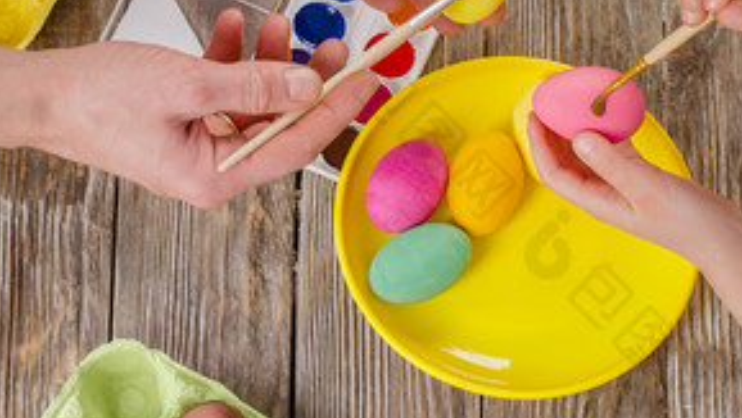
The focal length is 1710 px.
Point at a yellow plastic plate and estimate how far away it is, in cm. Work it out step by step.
Location: (519, 270)
Edge pixels: (381, 111), (622, 373)
Apparent size = √((622 − 381)² + (373 − 111)²) = 356 px
Physical size ≈ 18.9 cm
Distance = focal length × physical size ÷ apparent size = 1710 × 18.9 ÷ 356 = 90.8 cm
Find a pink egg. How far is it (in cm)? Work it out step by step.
Location: (578, 98)
Edge pixels: (535, 98), (645, 111)
Apparent size = √((645 − 535)² + (111 − 98)²) = 111 px
Physical size ≈ 5.6 cm
Distance = focal length × physical size ÷ apparent size = 1710 × 5.6 ÷ 111 = 86.3 cm
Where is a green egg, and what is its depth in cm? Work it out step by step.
Location: (419, 262)
Edge pixels: (373, 288), (468, 237)
Apparent size = √((468 − 373)² + (288 − 237)²) = 108 px
Physical size ≈ 5.5 cm
Distance = focal length × physical size ÷ apparent size = 1710 × 5.5 ÷ 108 = 87.1 cm
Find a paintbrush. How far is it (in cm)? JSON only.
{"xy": [365, 60], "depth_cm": 76.7}
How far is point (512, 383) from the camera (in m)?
0.892
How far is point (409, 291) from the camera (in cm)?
87.1
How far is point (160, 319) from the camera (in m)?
0.941
